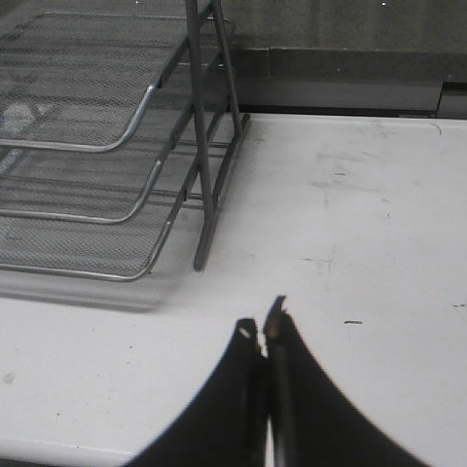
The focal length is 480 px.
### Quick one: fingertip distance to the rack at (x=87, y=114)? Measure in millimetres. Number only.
324

